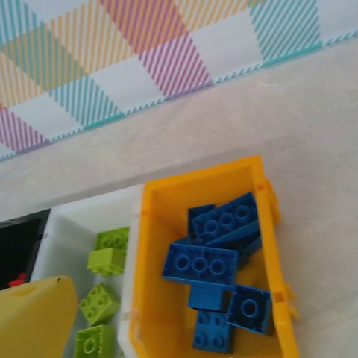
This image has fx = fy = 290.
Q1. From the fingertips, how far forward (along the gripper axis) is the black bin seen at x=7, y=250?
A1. 22.2 centimetres.

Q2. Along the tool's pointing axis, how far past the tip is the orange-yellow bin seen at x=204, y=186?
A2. 18.5 centimetres.

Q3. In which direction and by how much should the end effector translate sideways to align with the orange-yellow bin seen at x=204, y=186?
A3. Left by 1.3 centimetres.

